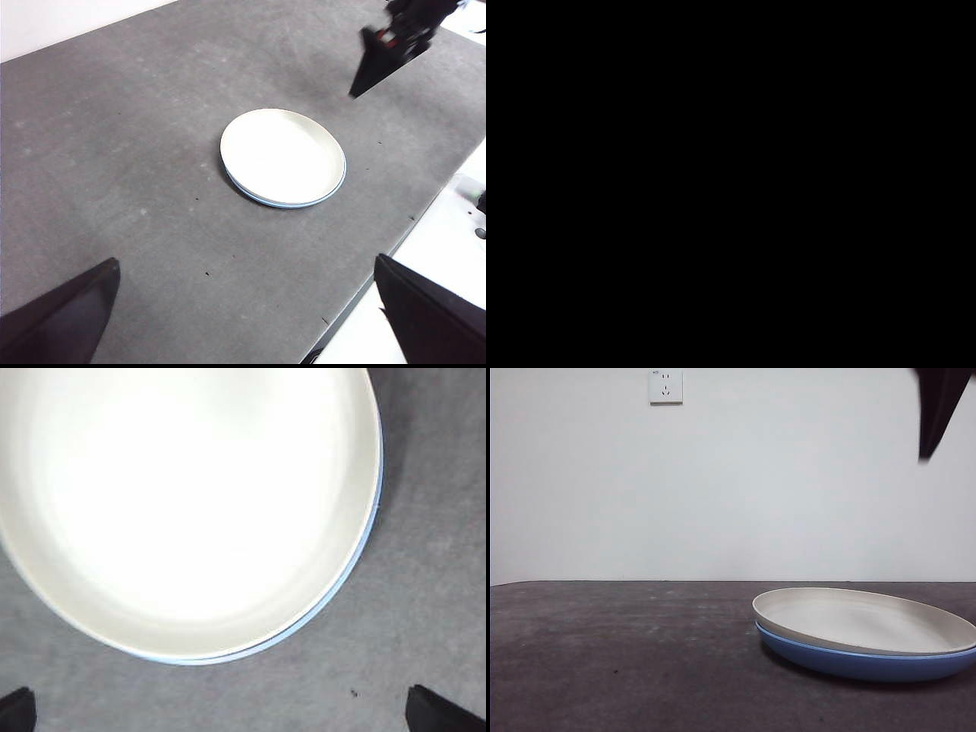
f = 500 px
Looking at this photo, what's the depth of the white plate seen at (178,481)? Around 0.280 m
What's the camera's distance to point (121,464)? Around 0.285 m
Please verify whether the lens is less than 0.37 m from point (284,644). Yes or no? Yes
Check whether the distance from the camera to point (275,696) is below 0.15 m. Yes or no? No
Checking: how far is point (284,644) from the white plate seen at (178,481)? Around 0.108 m
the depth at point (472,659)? Around 0.258 m
